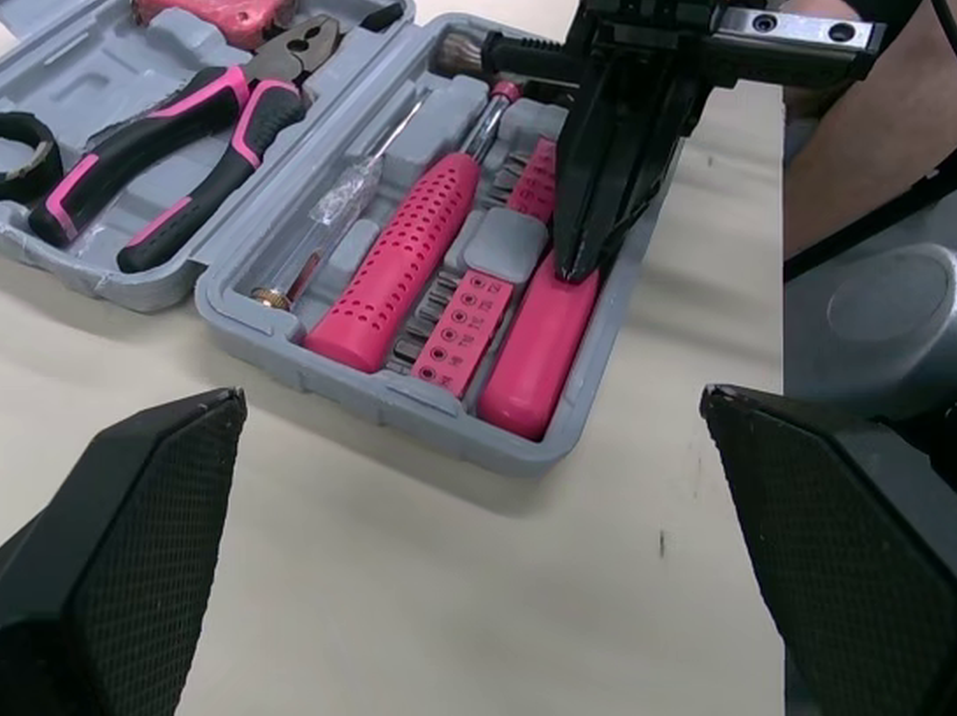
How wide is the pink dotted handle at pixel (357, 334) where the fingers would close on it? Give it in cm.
That'd be about 2cm.
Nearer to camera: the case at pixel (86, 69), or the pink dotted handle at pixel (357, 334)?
The pink dotted handle is nearer.
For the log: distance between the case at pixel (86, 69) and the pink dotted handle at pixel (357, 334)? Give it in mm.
Looks like 168mm.
